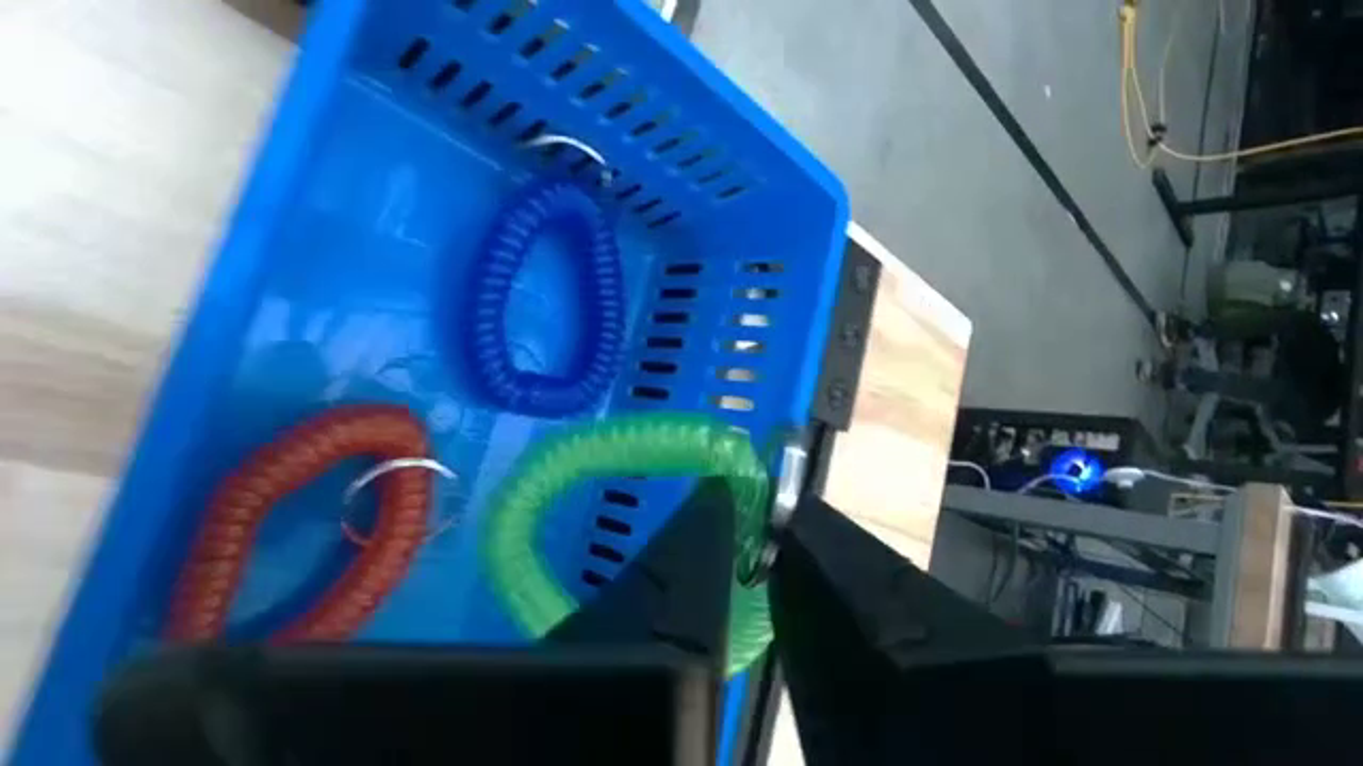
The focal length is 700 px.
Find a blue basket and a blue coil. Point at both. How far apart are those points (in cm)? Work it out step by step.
Blue basket: at (433, 81), depth: about 14.2 cm
Blue coil: at (550, 203), depth: about 16.0 cm
Offset in the image plane: about 3.0 cm
Depth offset = 16.0 - 14.2 = 1.8 cm
Distance = sqrt(offset in the image plane^2 + depth offset^2) = sqrt(3.0^2 + 1.8^2) = 3.5 cm
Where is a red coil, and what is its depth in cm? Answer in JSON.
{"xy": [367, 428], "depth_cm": 13.6}
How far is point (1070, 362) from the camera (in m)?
2.729
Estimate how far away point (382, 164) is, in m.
0.144
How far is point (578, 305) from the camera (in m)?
0.178
